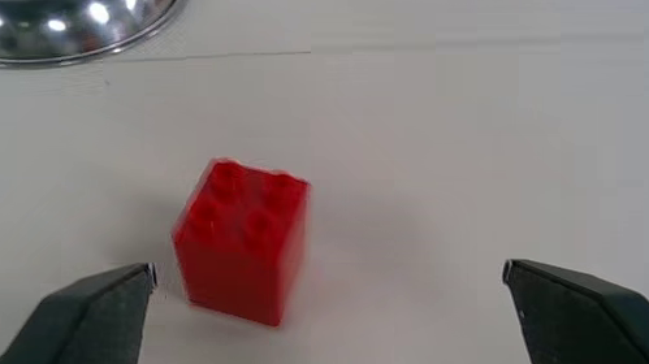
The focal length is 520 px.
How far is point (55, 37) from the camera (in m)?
0.250
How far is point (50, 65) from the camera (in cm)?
25.2
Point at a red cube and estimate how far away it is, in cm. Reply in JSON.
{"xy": [241, 242], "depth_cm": 14.6}
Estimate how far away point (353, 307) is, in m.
0.169
